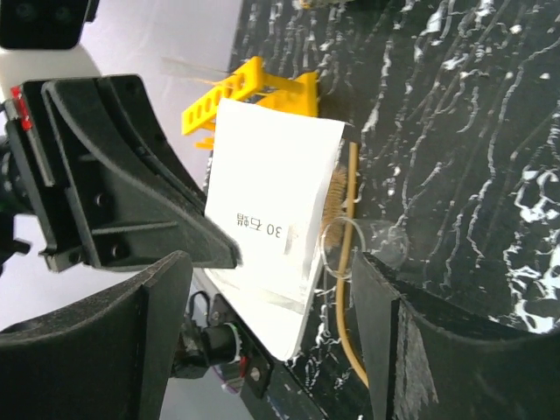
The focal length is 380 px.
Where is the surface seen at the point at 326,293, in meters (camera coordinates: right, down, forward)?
(0.058, 0.103, 0.465)

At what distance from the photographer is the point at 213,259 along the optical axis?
7.35 inches

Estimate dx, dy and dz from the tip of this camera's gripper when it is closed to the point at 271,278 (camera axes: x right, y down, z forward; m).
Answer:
(0.000, 0.014, 0.032)

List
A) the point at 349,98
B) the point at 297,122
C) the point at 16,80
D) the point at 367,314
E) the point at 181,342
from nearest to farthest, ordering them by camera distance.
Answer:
the point at 367,314 < the point at 297,122 < the point at 16,80 < the point at 349,98 < the point at 181,342

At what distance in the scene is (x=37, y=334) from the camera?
6.8 centimetres

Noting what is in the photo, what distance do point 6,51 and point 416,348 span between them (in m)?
0.220

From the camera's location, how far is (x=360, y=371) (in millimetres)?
409

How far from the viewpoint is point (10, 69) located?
0.184m

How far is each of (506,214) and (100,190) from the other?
29.2 cm

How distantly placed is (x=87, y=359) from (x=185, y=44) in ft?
2.372

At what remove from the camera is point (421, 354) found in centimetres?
7.2

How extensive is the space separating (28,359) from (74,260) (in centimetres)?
16.6

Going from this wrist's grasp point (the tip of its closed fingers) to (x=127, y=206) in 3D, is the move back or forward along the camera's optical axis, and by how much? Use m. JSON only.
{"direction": "forward", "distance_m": 0.051}

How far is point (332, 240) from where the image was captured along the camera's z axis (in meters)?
0.442

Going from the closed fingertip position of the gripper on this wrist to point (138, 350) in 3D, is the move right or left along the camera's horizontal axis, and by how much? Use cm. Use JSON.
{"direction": "left", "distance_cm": 3.1}

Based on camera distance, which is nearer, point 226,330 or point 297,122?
point 297,122

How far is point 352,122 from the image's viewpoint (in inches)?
17.33

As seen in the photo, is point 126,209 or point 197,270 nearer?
point 126,209

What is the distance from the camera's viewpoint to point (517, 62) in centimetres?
29.3

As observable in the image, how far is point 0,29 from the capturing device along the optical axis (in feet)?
0.579

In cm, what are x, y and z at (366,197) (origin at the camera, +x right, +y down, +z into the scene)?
(9.5, -1.4, 41.8)

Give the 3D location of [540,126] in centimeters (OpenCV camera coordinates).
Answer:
(19.6, -6.3, 27.9)

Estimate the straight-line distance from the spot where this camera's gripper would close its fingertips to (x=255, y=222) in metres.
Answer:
0.030

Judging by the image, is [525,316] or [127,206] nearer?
[127,206]

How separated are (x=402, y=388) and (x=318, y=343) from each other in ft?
1.343

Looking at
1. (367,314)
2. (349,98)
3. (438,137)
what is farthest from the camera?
(349,98)

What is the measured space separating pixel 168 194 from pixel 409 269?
0.265 m
